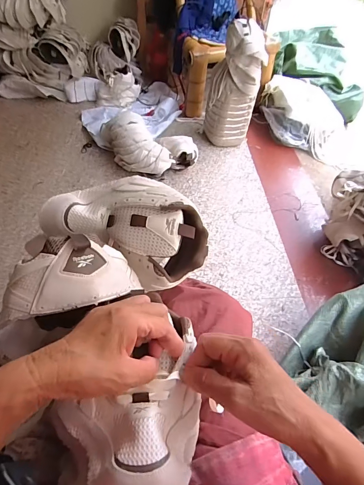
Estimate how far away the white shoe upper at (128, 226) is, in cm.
42.7
